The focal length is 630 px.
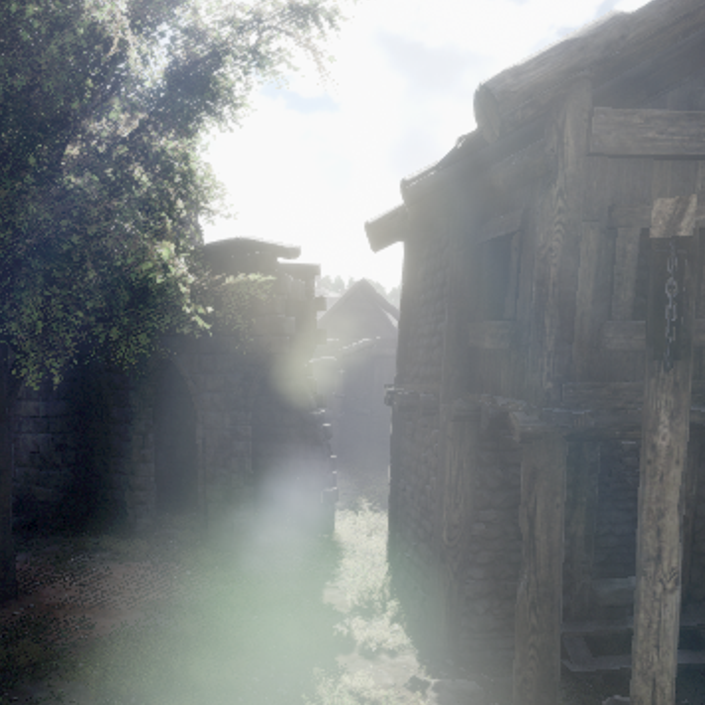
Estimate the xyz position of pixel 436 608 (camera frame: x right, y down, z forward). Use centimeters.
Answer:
(116, 361, 860)

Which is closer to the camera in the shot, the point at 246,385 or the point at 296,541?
the point at 246,385

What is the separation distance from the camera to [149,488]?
48.4 feet

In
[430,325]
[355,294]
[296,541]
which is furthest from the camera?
[355,294]

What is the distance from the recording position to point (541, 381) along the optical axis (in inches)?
262

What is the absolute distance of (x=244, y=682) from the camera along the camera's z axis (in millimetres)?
7436

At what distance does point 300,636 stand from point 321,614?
1616mm

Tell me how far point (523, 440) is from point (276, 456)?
438 inches

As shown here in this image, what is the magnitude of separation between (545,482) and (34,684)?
645 centimetres

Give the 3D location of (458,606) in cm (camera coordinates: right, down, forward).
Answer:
(145, 355, 855)

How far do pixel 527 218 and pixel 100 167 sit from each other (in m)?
5.55

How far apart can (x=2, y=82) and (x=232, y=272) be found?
21.0 feet

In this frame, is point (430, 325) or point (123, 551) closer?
point (430, 325)

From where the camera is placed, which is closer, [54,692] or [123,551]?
[54,692]

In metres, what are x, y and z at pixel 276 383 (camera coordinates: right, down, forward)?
(-2.08, 0.88, 16.80)

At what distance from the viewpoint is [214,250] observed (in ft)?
44.8

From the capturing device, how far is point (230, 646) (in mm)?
8251

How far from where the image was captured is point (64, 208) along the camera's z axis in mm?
7709

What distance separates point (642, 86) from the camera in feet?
29.7

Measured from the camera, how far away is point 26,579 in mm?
10667

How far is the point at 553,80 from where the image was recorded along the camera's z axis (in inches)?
256

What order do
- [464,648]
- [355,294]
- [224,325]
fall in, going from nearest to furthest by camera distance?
[464,648], [224,325], [355,294]

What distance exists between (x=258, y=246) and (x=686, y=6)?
27.3ft
